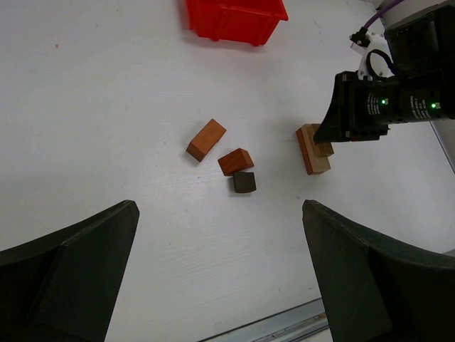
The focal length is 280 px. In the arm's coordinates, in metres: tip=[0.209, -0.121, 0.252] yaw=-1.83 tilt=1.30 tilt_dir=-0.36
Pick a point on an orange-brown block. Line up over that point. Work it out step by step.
Orange-brown block: at (205, 139)
Spot straight below the gripper: (161, 255)
Gap right in the image ≈ 0.047 m
Gap up in the image ≈ 0.167 m
Image right, in the arm's axes = (cos(yaw), sin(yaw)) = (cos(-1.83), sin(-1.83)) = (-0.256, -0.967)
Image up, in the arm's axes = (-sin(yaw), cos(yaw)) = (0.967, -0.256)
Move = gap right × image right + gap up × image up = 0.047 × (-0.256, -0.967) + 0.167 × (0.967, -0.256) = (0.149, -0.088) m
Target = tip + move = (0.209, -0.121) + (0.149, -0.088) = (0.358, -0.209) m
Length of the move = √(0.149² + (-0.088)²) = 0.173 m
Lined up to begin with (within 0.02 m)? 0.173 ≥ 0.02, so no
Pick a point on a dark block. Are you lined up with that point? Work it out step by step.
Dark block: at (244, 182)
Spot straight below the gripper: (161, 255)
Gap right in the image ≈ 0.114 m
Gap up in the image ≈ 0.112 m
Image right, in the arm's axes = (cos(yaw), sin(yaw)) = (cos(-1.83), sin(-1.83)) = (-0.256, -0.967)
Image up, in the arm's axes = (-sin(yaw), cos(yaw)) = (0.967, -0.256)
Move = gap right × image right + gap up × image up = 0.114 × (-0.256, -0.967) + 0.112 × (0.967, -0.256) = (0.079, -0.139) m
Target = tip + move = (0.209, -0.121) + (0.079, -0.139) = (0.288, -0.260) m
Length of the move = √(0.079² + (-0.139)²) = 0.160 m
Lined up (within 0.02 m)? 0.160 ≥ 0.02, so no
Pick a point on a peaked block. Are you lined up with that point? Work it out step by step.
Peaked block: at (234, 160)
Spot straight below the gripper: (161, 255)
Gap right in the image ≈ 0.098 m
Gap up in the image ≈ 0.145 m
Image right, in the arm's axes = (cos(yaw), sin(yaw)) = (cos(-1.83), sin(-1.83)) = (-0.256, -0.967)
Image up, in the arm's axes = (-sin(yaw), cos(yaw)) = (0.967, -0.256)
Move = gap right × image right + gap up × image up = 0.098 × (-0.256, -0.967) + 0.145 × (0.967, -0.256) = (0.115, -0.132) m
Target = tip + move = (0.209, -0.121) + (0.115, -0.132) = (0.324, -0.253) m
Length of the move = √(0.115² + (-0.132)²) = 0.175 m
Lined up (within 0.02 m)? 0.175 ≥ 0.02, so no
